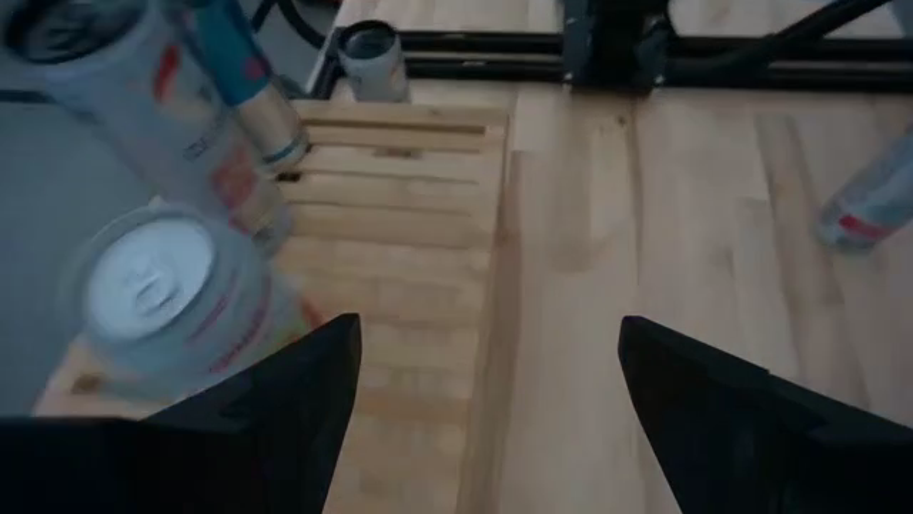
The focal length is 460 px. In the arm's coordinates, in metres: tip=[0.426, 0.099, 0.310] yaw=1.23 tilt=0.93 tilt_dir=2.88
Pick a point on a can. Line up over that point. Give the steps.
Can: at (116, 66)
Going straight down, the gripper lands at: (515, 494)
Error right in the picture ~ -0.140 m
Error up in the picture ~ 0.114 m
Picture right, in the arm's axes = (cos(yaw), sin(yaw)) = (cos(1.23), sin(1.23)) = (0.334, 0.942)
Picture up, in the arm's axes = (-sin(yaw), cos(yaw)) = (-0.942, 0.334)
Move = error right * picture right + error up * picture up = -0.140 * (0.334, 0.942) + 0.114 * (-0.942, 0.334) = (-0.154, -0.094) m
Goal = tip + move = (0.426, 0.099) + (-0.154, -0.094) = (0.272, 0.005) m
Length of the move = sqrt((-0.154)**2 + (-0.094)**2) = 0.180 m
Lined up before moving (within 0.02 m)? 0.180 >= 0.02, so no
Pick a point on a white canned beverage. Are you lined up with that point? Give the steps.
White canned beverage: at (186, 309)
Going straight down, the gripper lands at: (515, 494)
Error right in the picture ~ -0.119 m
Error up in the picture ~ 0.035 m
Picture right, in the arm's axes = (cos(yaw), sin(yaw)) = (cos(1.23), sin(1.23)) = (0.334, 0.942)
Picture up, in the arm's axes = (-sin(yaw), cos(yaw)) = (-0.942, 0.334)
Move = error right * picture right + error up * picture up = -0.119 * (0.334, 0.942) + 0.035 * (-0.942, 0.334) = (-0.073, -0.100) m
Goal = tip + move = (0.426, 0.099) + (-0.073, -0.100) = (0.353, -0.001) m
Length of the move = sqrt((-0.073)**2 + (-0.100)**2) = 0.124 m
Lined up (within 0.02 m)? 0.124 >= 0.02, so no
